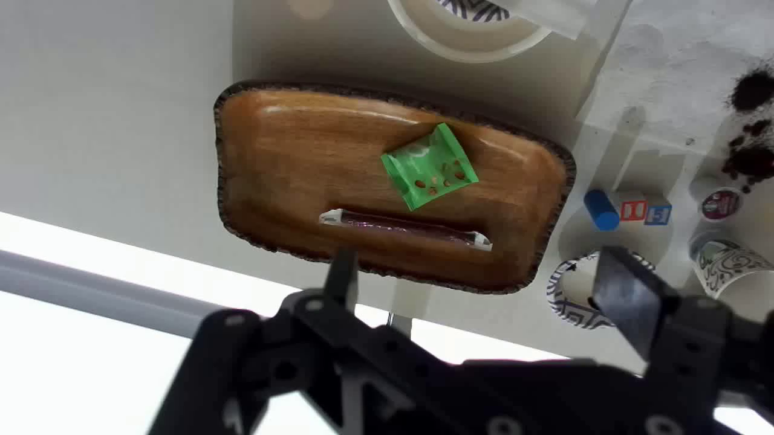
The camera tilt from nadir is 32 degrees.
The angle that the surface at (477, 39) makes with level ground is 6 degrees.
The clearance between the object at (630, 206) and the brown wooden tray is 7.9 cm.
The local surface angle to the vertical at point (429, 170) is 86 degrees.
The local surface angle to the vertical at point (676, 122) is 90 degrees.
